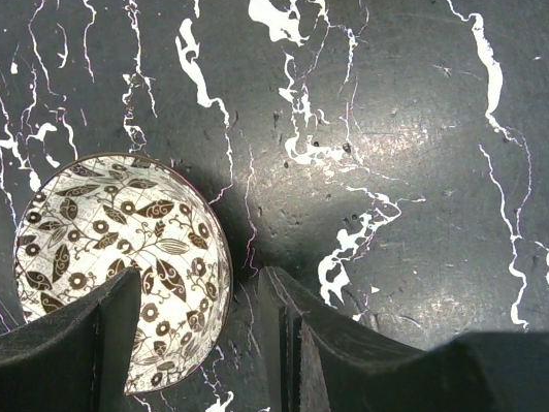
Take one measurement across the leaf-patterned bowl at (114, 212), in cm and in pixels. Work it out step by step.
Actual size: about 11.3 cm
Edge pixels: (33, 196), (219, 332)
Size in the image = sqrt((219 - 33)^2 + (332 - 196)^2) = 230 px
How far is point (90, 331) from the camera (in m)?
0.087
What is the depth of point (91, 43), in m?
0.250
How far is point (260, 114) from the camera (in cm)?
22.6
